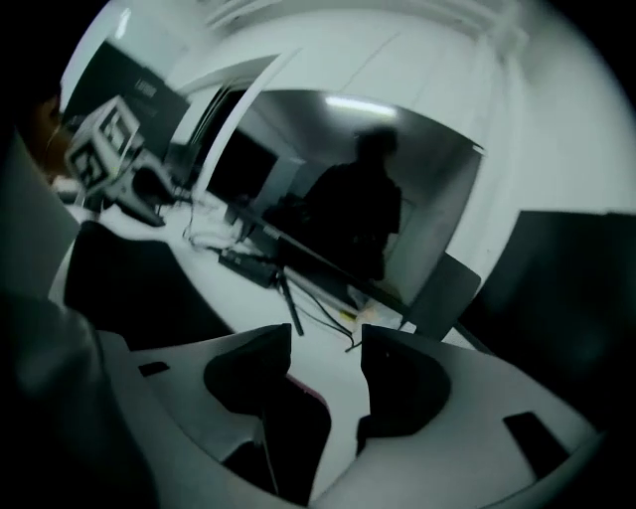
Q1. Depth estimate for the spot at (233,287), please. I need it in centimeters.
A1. about 26.2 centimeters

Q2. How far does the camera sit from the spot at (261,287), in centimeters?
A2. about 30.7 centimeters

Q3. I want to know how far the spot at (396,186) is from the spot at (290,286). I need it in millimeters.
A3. about 307 millimeters

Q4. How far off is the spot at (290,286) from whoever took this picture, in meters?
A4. about 0.353 meters

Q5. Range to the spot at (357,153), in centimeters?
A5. about 24.7 centimeters

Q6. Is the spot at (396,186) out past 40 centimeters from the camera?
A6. no

